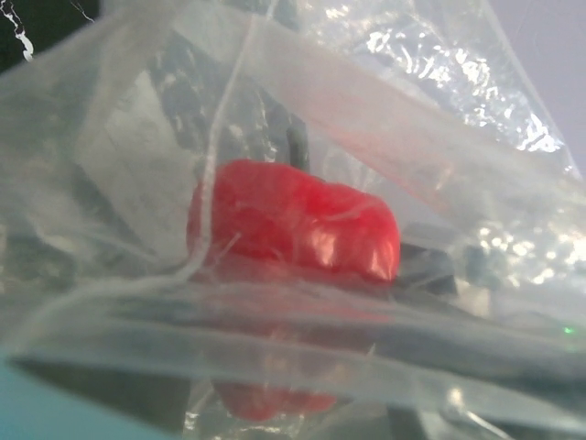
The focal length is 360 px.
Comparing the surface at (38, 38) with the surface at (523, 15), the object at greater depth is the surface at (523, 15).
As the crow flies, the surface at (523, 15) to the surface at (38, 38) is 47 centimetres.
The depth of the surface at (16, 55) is 22 centimetres.
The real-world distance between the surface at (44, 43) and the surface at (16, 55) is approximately 2 centimetres.
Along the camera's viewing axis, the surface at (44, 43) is 23 centimetres out.
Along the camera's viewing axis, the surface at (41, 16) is 23 centimetres out.
